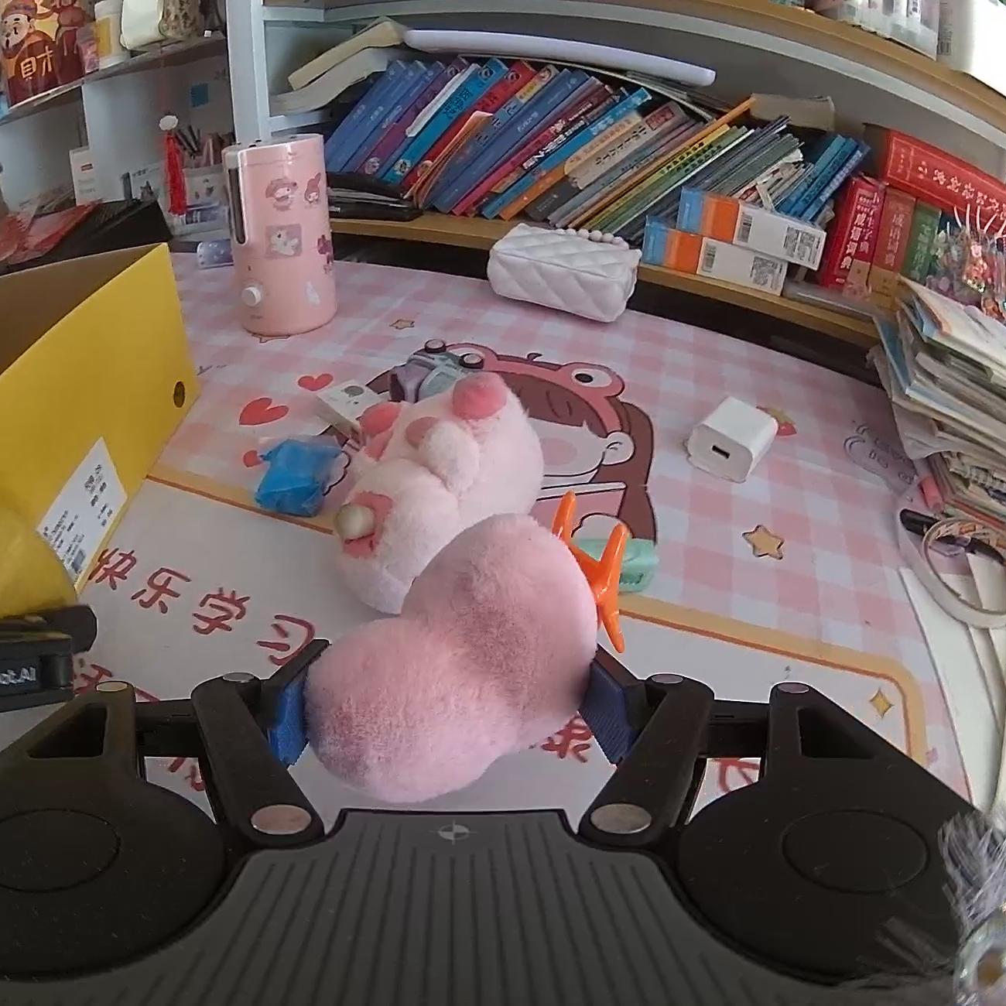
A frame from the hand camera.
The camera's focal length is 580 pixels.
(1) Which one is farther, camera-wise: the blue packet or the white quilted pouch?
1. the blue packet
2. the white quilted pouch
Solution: 2
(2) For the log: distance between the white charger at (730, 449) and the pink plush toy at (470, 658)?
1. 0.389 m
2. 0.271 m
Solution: 2
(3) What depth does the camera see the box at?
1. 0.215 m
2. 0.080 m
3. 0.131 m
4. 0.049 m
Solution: 1
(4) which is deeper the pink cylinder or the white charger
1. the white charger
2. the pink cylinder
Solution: 2
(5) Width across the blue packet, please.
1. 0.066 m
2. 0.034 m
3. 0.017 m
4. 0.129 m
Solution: 2
